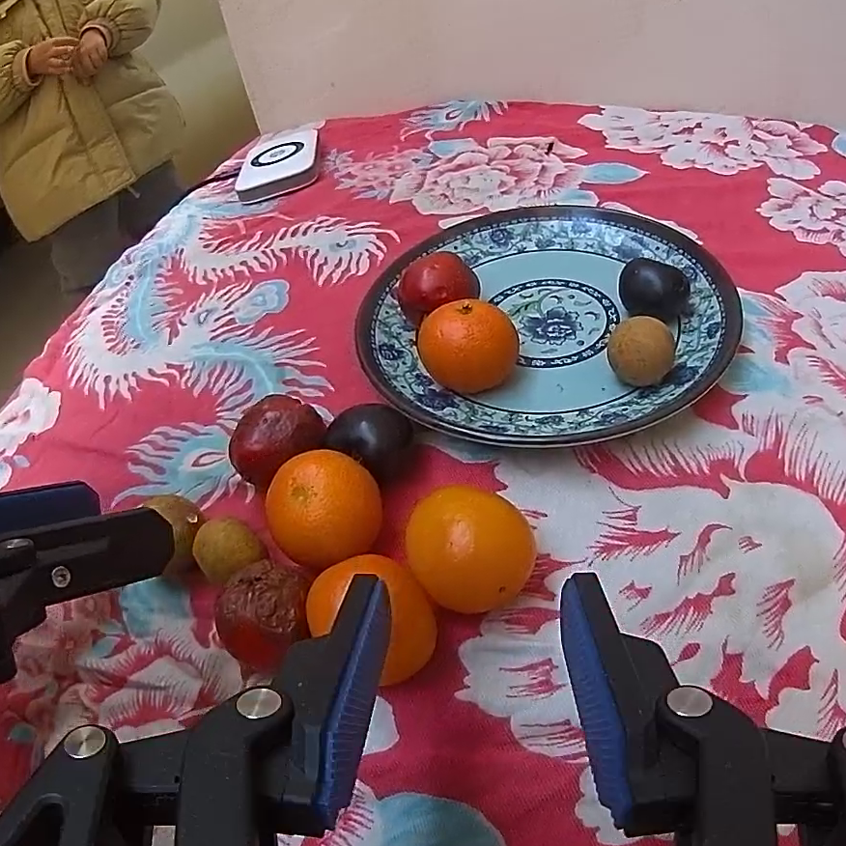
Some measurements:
Question: From the viewpoint of someone looking back toward the camera, is the red fruit at (437, 278) right of the small yellow-brown fruit at (640, 352)?
Answer: yes

Question: Suppose someone rolled the small yellow-brown fruit at (640, 352) directly at the red fruit at (437, 278). Would it head toward the right or left of the photo?
Answer: left

